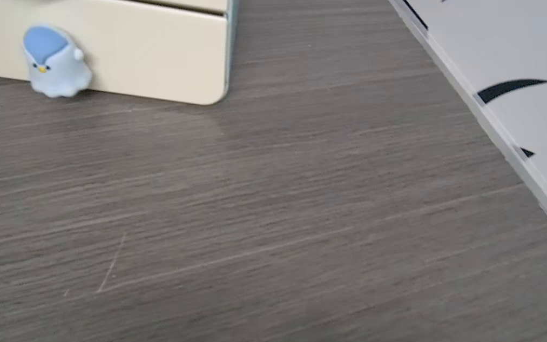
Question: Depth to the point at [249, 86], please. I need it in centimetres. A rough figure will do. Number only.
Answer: 24

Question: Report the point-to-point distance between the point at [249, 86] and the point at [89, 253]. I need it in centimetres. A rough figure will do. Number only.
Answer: 13

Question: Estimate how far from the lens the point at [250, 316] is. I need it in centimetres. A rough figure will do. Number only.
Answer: 15

